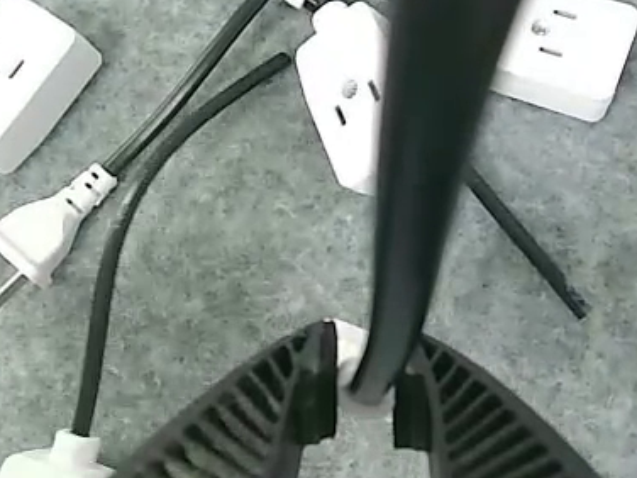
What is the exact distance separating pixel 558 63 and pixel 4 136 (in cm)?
16.3

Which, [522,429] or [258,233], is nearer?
[522,429]

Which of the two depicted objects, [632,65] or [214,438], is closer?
[214,438]

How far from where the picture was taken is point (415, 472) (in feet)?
0.683

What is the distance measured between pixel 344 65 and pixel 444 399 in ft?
0.423

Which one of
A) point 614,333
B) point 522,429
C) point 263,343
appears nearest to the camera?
point 522,429

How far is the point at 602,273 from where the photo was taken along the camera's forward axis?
20.7cm

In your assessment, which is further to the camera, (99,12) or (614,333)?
(99,12)

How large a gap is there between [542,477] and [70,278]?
183 millimetres

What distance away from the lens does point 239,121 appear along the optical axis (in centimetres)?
24.3

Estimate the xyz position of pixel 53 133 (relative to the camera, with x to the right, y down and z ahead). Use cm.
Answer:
(-8.4, -3.4, 25.7)

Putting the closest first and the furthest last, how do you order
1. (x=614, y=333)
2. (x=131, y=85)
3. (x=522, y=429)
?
(x=522, y=429)
(x=614, y=333)
(x=131, y=85)

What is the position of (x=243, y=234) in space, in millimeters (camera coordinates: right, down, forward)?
(-22, -1, 234)

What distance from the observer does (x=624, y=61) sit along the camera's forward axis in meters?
0.200

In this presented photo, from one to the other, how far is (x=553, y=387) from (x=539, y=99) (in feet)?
0.269

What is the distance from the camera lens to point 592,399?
0.201 meters

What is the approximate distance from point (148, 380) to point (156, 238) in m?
0.042

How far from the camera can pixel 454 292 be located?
0.215 m

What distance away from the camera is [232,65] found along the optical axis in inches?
9.76

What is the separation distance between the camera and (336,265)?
0.739 feet

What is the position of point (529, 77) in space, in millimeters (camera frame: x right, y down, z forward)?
(58, -45, 205)

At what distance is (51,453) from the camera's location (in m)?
0.216

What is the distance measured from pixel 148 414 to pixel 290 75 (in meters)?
0.110
